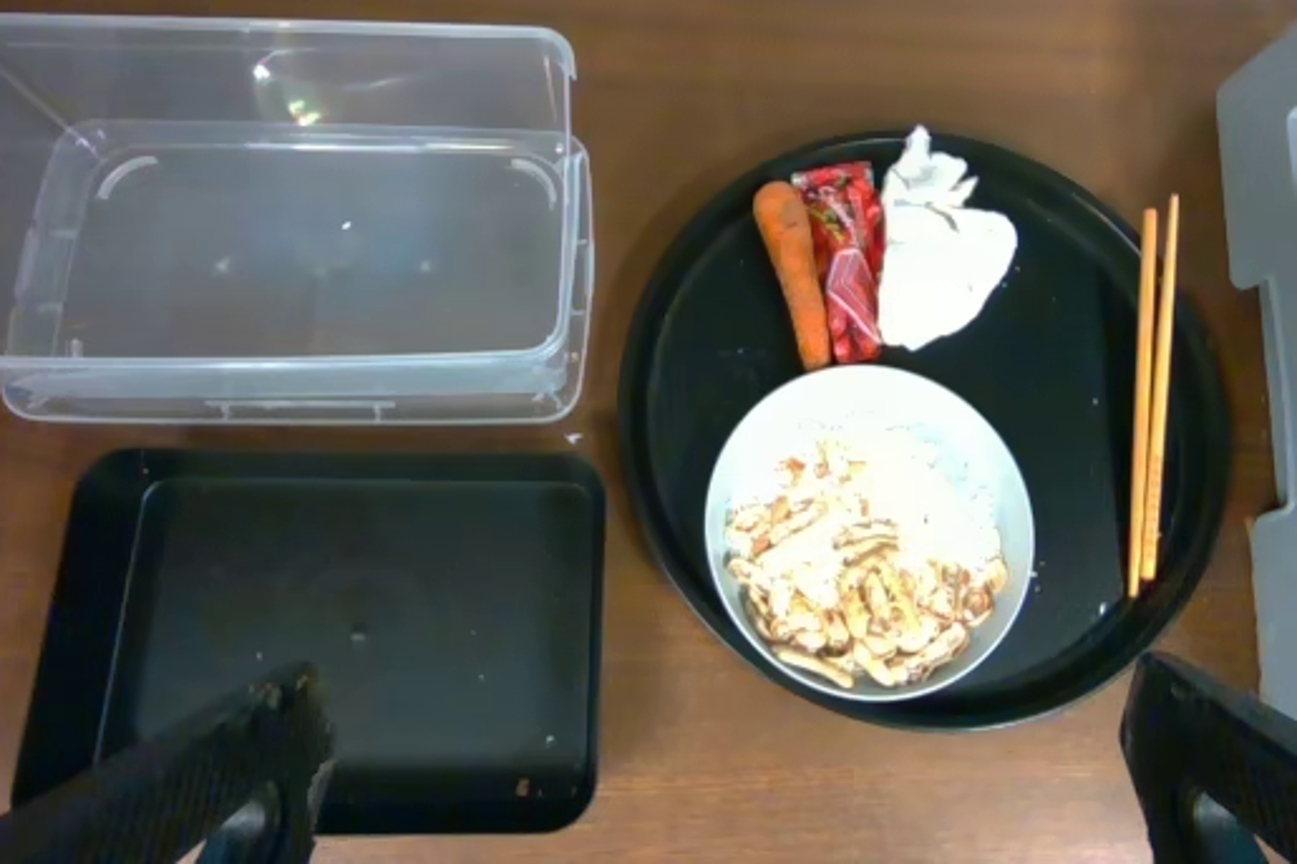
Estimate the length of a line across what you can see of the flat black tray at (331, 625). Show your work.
Real span ≈ 27.9 cm
Edge pixels: (43, 639), (600, 646)
Span in pixels = sqrt((600 - 43)^2 + (646 - 639)^2) = 557 px
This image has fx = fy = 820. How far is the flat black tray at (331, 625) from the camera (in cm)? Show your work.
Depth = focal length * real span / span in pixels = 820 * 27.9 / 557 = 41.1 cm
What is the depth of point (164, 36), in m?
0.447
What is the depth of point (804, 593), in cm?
45.7
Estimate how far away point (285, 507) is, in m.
0.463
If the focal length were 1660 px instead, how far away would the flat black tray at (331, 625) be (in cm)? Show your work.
Depth = focal length * real span / span in pixels = 1660 * 27.9 / 557 = 83.1 cm
